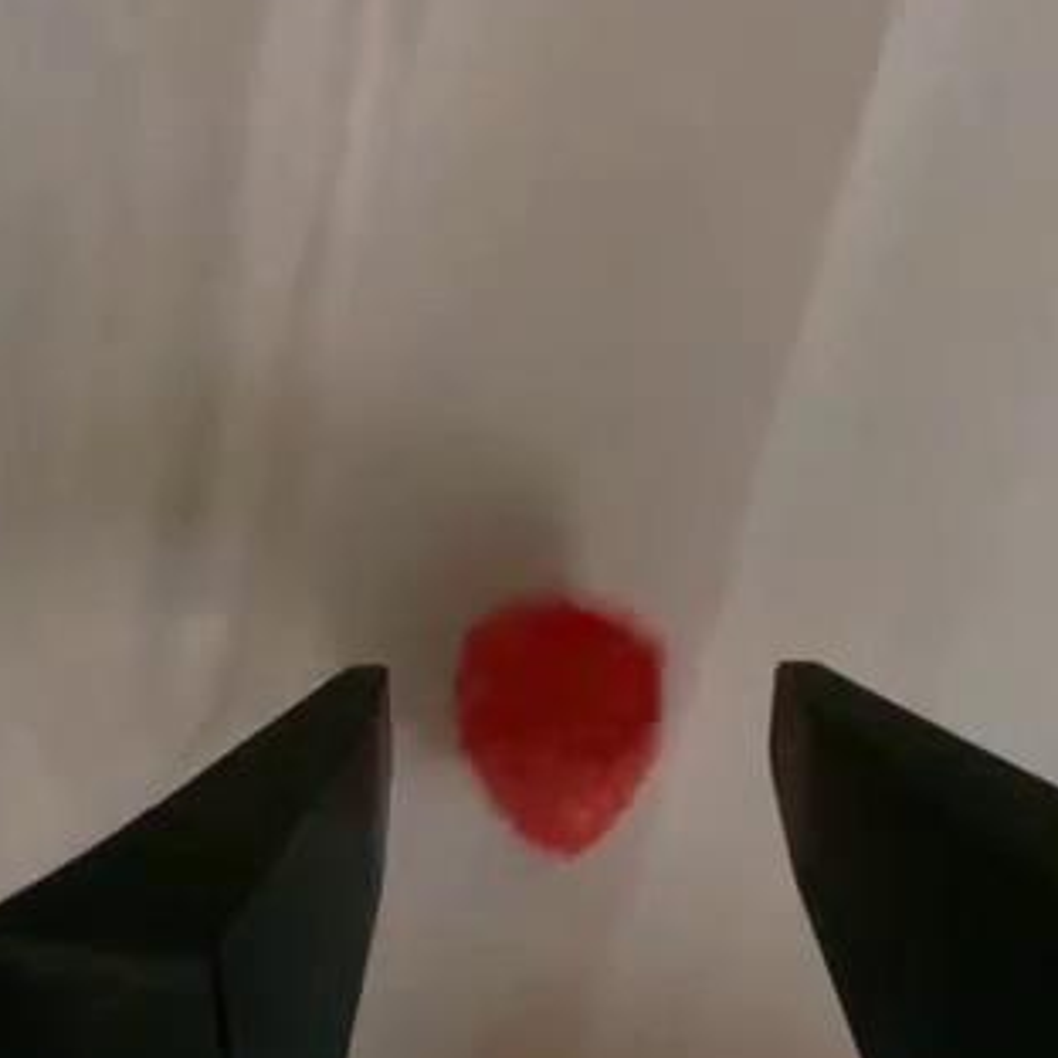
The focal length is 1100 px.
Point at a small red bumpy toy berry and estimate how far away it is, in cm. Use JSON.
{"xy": [557, 666], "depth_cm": 11.4}
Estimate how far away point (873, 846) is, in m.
0.08
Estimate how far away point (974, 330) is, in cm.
12.0
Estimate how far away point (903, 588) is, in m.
0.13
